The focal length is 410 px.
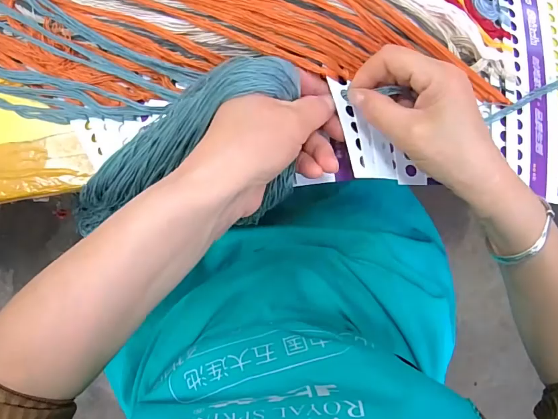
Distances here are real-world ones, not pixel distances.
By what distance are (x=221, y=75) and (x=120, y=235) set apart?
122 mm

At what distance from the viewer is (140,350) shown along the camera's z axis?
42.1cm

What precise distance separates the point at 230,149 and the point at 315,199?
0.24 metres

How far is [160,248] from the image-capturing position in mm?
229

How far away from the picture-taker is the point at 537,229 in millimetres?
252

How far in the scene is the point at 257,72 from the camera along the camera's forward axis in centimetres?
25.5

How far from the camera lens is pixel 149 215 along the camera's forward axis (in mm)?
226

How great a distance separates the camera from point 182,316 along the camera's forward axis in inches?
16.05

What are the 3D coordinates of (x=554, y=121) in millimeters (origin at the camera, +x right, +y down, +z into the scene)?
(260, -90, 320)

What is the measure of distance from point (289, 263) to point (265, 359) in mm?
144

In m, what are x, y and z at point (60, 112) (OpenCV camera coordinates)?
(-0.195, -0.093, 0.329)

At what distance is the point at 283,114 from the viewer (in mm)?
252

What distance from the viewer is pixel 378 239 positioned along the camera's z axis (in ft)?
1.46

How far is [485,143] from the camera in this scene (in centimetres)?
24.9

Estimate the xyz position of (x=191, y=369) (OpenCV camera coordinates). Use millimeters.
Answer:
(-64, 115, 279)
